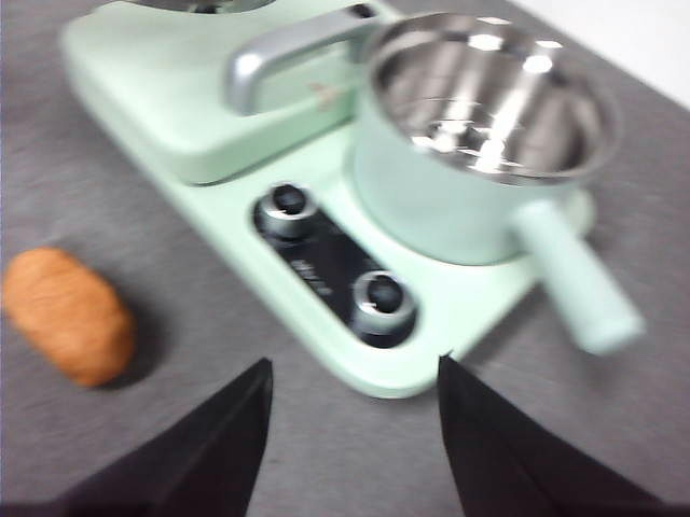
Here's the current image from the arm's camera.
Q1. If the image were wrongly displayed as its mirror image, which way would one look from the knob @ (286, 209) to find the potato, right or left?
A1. right

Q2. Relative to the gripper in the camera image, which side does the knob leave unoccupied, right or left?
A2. right

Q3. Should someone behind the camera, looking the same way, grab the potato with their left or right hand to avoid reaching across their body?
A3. left

